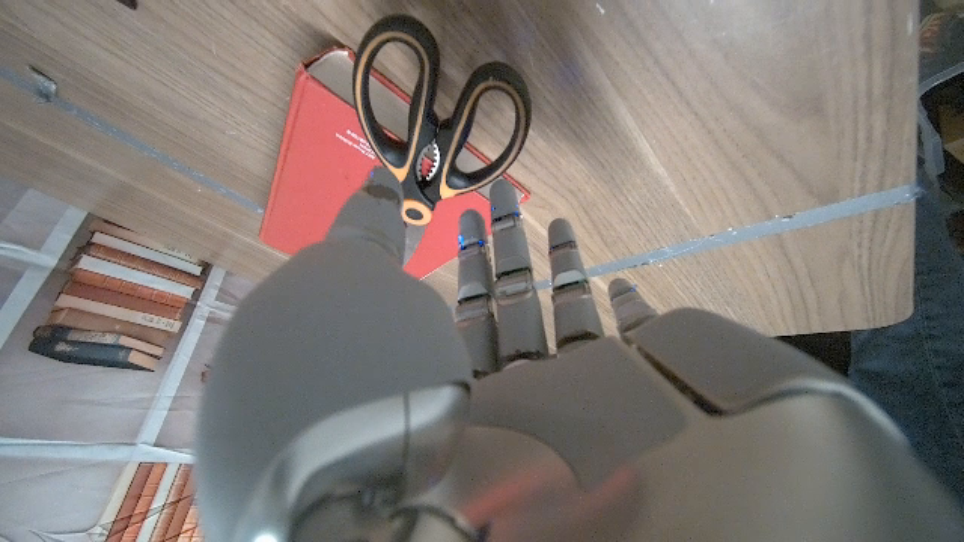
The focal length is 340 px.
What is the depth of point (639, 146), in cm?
21.8
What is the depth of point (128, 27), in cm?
21.5
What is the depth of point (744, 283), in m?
0.321
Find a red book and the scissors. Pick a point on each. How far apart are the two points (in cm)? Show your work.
Red book: at (326, 158), depth ≈ 23.8 cm
Scissors: at (416, 158), depth ≈ 19.7 cm
Gap across the image ≈ 7.3 cm
Depth gap = 23.8 - 19.7 = 4.1 cm
Total distance = √(gap across the image² + depth gap²) = √(7.3² + 4.1²) = 8.4 cm
